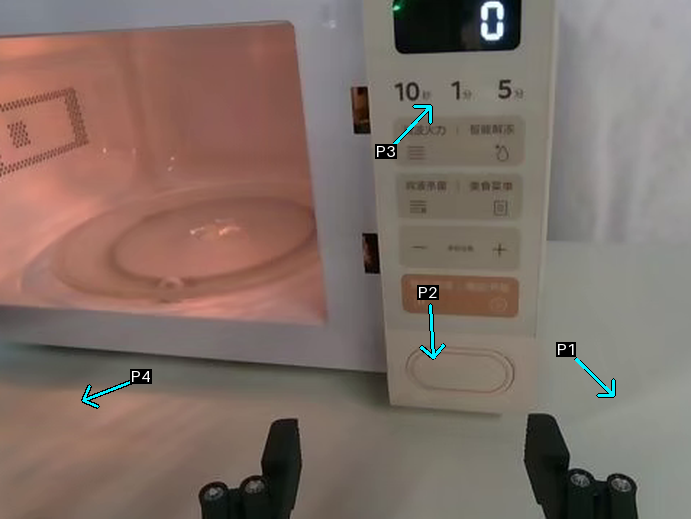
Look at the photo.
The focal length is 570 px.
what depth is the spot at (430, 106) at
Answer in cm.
about 24.8 cm

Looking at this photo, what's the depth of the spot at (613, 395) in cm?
about 33.7 cm

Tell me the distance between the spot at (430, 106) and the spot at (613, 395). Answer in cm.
about 21.5 cm

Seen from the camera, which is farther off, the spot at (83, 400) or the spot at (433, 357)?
the spot at (83, 400)

